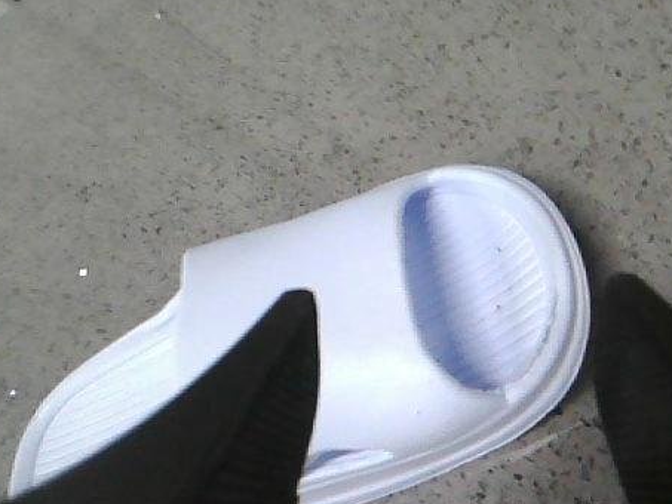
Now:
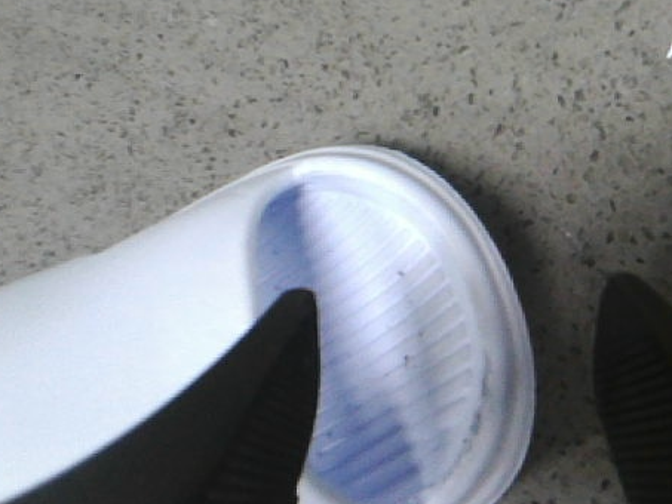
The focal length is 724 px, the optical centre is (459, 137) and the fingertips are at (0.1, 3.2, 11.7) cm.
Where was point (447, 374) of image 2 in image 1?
[527, 313]
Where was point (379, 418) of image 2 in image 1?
[476, 349]
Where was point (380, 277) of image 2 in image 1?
[483, 253]
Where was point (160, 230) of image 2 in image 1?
[329, 211]
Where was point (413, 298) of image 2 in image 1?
[506, 265]
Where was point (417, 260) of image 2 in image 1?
[512, 238]
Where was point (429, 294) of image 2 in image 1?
[518, 261]
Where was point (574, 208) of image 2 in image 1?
[627, 218]
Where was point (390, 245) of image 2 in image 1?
[493, 229]
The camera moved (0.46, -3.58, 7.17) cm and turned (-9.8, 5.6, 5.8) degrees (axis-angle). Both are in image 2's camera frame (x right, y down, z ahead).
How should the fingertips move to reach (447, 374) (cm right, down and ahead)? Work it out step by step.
Same point in image 1: (527, 313)
Lens distortion: small
With the camera's turn undone = (527, 313) rotated by (9.8, -5.6, -5.8) degrees = (466, 181)
Parallax in y = 181 - 374 = -193 px
Pixels from centre = 181 - 137 = 44 px
Depth = (focal length * move down - pixels from centre * move ahead) / parallax = (724 * (-3.58) - 44 * 7.17) / (-193) = (-2591.92 - 315.48) / (-193) = -2907.4 / (-193) = 15.1 cm
Right of the camera = (x - centre x) * depth / focal length = (447 - 459) * 15.1 / 724 = -0.3 cm
Down from the camera = (y - centre y) * depth / focal length = (374 - 137) * 15.1 / 724 = 4.9 cm
Offset = (right, down, depth) - fingertips = (-0.3, 4.9, 15.1) - (0.1, 3.2, 11.7) = (-0.4, 1.7, 3.4) cm
Is that point where the fingertips would close? no
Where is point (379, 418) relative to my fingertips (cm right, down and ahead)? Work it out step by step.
Same point in image 1: (476, 349)
Lens distortion: small
With the camera's turn undone = (476, 349) rotated by (9.8, -5.6, -5.8) degrees = (420, 221)
Parallax in y = 221 - 418 = -197 px
Pixels from centre = 221 - 137 = 84 px
Depth = (focal length * move down - pixels from centre * move ahead) / parallax = (724 * (-3.58) - 84 * 7.17) / (-197) = (-2591.92 - 602.28) / (-197) = -3194.2 / (-197) = 16.2 cm
Right of the camera = (x - centre x) * depth / focal length = (379 - 459) * 16.2 / 724 = -1.8 cm
Down from the camera = (y - centre y) * depth / focal length = (418 - 137) * 16.2 / 724 = 6.3 cm
Offset = (right, down, depth) - fingertips = (-1.8, 6.3, 16.2) - (0.1, 3.2, 11.7) = (-1.9, 3.1, 4.5) cm
Is that point where the fingertips would close? no
